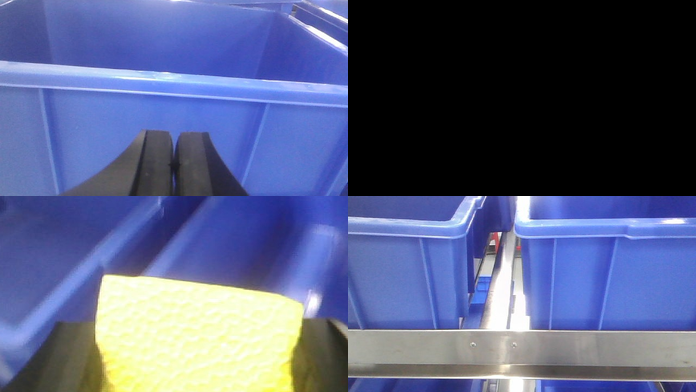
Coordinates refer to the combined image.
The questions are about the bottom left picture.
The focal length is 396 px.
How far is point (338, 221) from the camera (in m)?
0.645
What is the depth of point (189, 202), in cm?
57.2
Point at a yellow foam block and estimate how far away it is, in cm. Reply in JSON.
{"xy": [195, 369], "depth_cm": 10.9}
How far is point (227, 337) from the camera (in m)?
0.112
